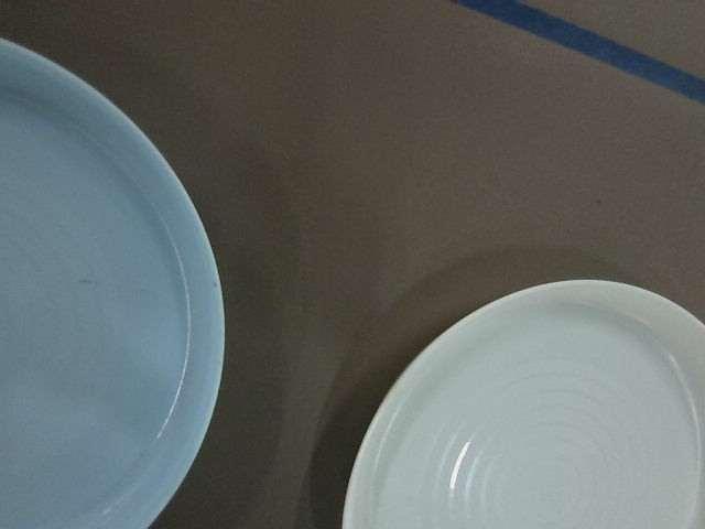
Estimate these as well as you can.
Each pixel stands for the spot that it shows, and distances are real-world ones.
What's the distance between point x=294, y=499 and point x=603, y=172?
18 centimeters
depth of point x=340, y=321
19 centimeters
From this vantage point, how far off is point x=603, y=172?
21 centimeters
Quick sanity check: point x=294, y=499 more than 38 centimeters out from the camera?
no
